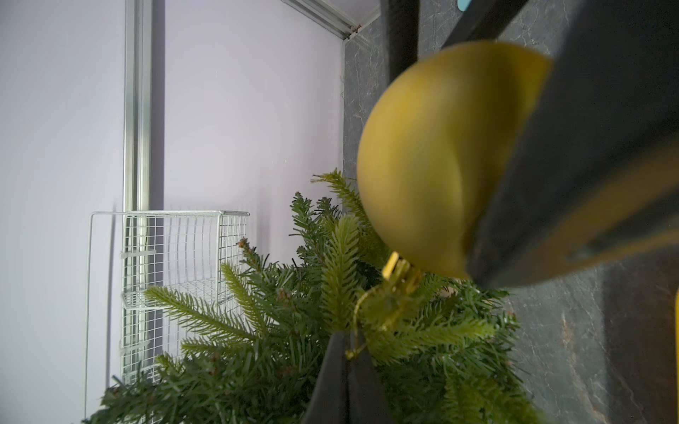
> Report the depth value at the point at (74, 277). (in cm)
I'd estimate 32.4 centimetres.
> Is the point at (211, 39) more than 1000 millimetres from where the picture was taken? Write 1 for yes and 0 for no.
0
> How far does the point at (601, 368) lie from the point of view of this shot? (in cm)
About 25.5 centimetres.
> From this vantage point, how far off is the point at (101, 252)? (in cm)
Somewhere near 33.8 centimetres.
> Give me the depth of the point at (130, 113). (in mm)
I'd say 350 millimetres.
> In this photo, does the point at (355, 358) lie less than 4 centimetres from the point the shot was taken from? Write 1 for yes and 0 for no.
0
